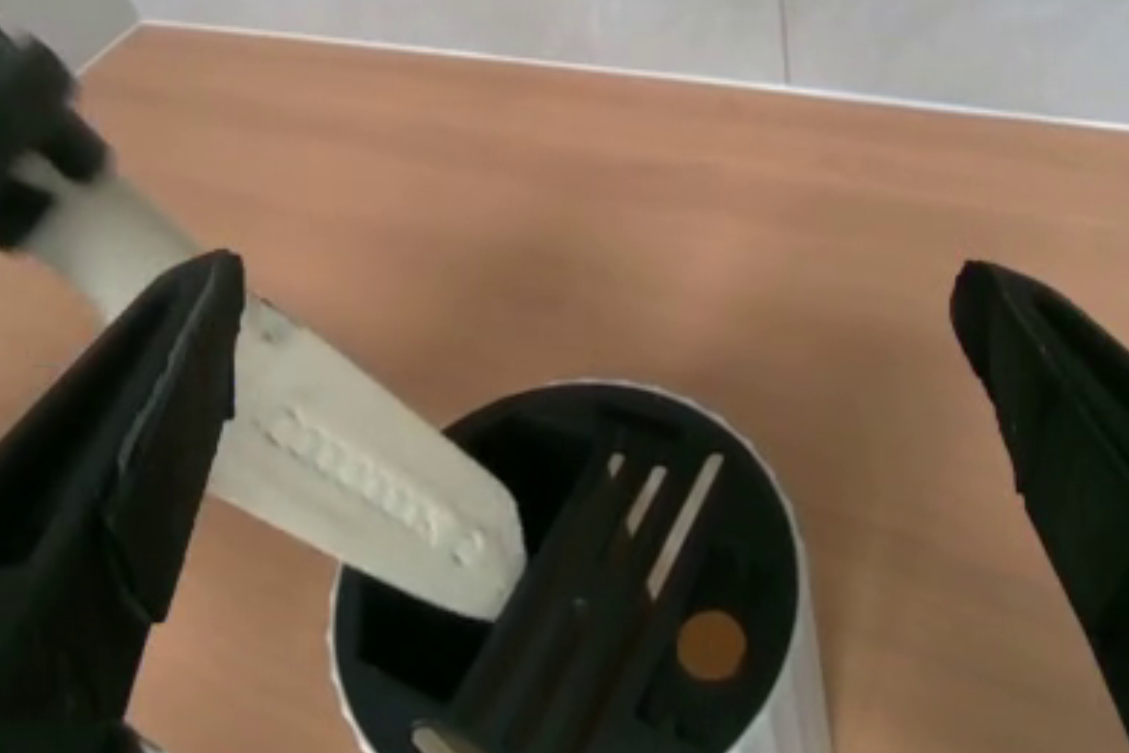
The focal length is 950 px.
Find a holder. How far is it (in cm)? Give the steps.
Pixel: (783, 655)
Endpoints: (331, 598), (800, 598)
Apparent span = 800 - 331 = 469 px
True span ≈ 14.3 cm
Depth = focal length × true span / apparent span = 950 × 14.3 / 469 = 29.0 cm
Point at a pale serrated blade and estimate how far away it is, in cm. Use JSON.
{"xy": [360, 479], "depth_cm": 26.1}
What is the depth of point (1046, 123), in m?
0.660
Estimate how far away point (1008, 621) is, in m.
0.455
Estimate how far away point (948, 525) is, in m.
0.496
